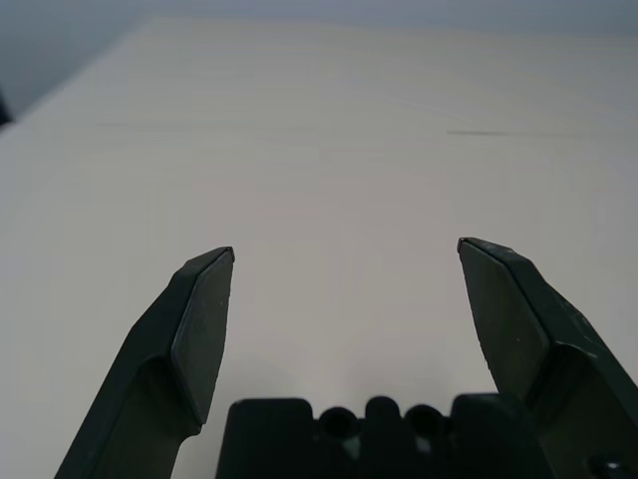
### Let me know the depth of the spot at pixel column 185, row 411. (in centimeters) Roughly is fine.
9 centimeters

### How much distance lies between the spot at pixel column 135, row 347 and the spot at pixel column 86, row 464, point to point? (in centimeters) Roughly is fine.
2 centimeters

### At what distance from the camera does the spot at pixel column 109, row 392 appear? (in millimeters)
71 millimeters

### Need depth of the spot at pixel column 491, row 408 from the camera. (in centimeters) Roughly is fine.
6 centimeters

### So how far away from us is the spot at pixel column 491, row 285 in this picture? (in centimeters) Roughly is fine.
11 centimeters

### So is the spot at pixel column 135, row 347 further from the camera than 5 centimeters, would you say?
yes

